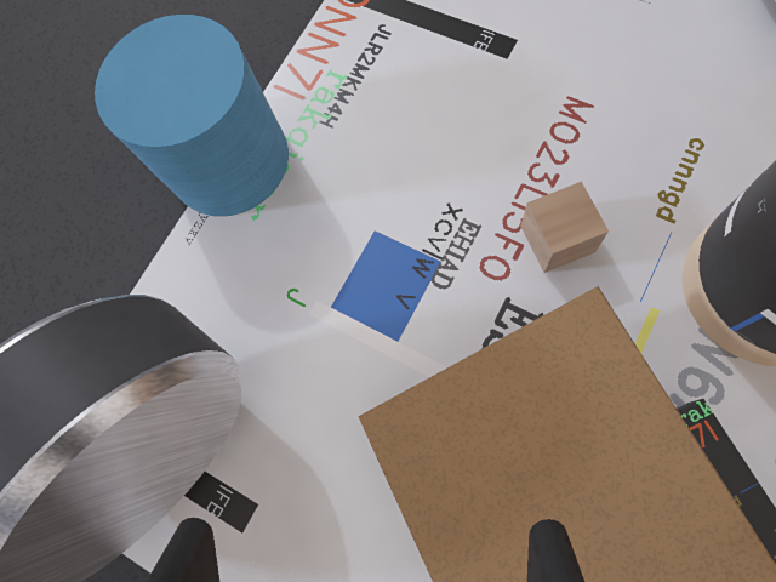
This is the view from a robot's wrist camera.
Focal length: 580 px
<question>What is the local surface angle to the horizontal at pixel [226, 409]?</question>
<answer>90 deg.</answer>
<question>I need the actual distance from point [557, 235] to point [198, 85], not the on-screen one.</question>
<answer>13 centimetres.</answer>
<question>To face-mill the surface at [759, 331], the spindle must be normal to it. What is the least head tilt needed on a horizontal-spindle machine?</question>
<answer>0 deg.</answer>
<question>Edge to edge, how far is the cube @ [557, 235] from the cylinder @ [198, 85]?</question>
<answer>9 centimetres.</answer>
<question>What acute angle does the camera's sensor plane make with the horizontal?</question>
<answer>18 deg.</answer>
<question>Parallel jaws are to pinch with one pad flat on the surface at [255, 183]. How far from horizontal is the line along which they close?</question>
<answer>0 deg.</answer>
